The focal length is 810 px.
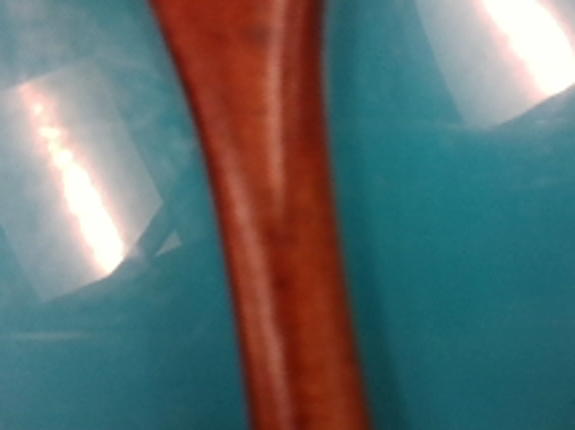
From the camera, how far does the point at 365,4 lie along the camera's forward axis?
72 mm

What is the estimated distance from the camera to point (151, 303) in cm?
7.3

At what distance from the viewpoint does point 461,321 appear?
0.232ft

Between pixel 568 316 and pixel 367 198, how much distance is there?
20 mm

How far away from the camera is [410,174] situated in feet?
0.234

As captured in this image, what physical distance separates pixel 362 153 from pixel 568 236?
1.9 centimetres

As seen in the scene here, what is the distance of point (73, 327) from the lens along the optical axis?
73 mm

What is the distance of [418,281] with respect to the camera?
71 millimetres

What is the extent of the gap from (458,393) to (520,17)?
0.033m

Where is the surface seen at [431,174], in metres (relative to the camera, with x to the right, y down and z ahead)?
(0.013, -0.004, 0.071)

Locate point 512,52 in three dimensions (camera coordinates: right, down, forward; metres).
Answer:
(0.020, -0.014, 0.071)

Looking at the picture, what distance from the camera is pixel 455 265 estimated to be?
0.232ft

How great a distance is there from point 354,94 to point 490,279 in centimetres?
2.0

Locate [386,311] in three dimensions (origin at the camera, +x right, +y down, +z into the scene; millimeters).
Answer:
(9, 8, 71)

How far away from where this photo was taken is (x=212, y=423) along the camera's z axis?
7.2cm

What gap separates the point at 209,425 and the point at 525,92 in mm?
40

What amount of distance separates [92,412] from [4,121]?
0.088 feet

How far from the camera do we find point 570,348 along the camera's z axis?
7.0cm
